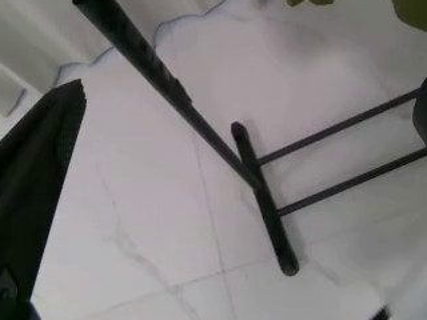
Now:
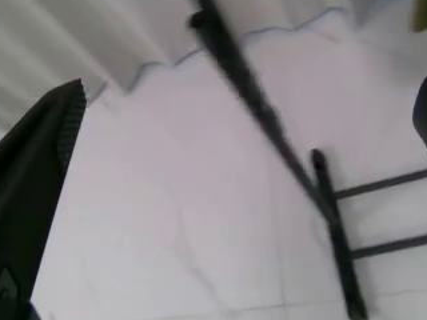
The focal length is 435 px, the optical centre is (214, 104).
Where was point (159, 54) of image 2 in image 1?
[75, 54]
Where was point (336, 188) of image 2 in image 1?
[258, 156]
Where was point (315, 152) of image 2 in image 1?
[235, 125]
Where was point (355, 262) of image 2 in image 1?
[282, 219]
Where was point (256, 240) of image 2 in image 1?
[191, 217]
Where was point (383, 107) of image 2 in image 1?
[292, 76]
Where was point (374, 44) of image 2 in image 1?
[278, 20]
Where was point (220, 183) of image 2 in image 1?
[150, 169]
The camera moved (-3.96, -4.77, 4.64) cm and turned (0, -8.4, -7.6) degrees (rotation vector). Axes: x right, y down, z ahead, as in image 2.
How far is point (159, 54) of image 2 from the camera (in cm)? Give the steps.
Match in image 1: (75, 54)
Lens distortion: small
With the camera's turn undone = (75, 54) rotated by (0, 8.4, 7.6) degrees = (150, 42)
Parallax in y = 42 - 54 = -12 px
Pixels from centre = 42 - 104 = -62 px
Depth = (focal length * move down - pixels from centre * move ahead) / parallax = (435 * (-4.77) - (-62) * 4.64) / (-12) = (-2074.95 - (-287.68)) / (-12) = -1787.27 / (-12) = 148.9 cm
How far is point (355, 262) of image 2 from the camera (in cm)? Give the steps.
Match in image 1: (282, 219)
Lens distortion: small
With the camera's turn undone = (282, 219) rotated by (0, 8.4, 7.6) degrees = (333, 235)
Parallax in y = 235 - 262 = -27 px
Pixels from centre = 235 - 104 = 131 px
Depth = (focal length * move down - pixels from centre * move ahead) / parallax = (435 * (-4.77) - 131 * 4.64) / (-27) = (-2074.95 - 607.84) / (-27) = -2682.79 / (-27) = 99.4 cm
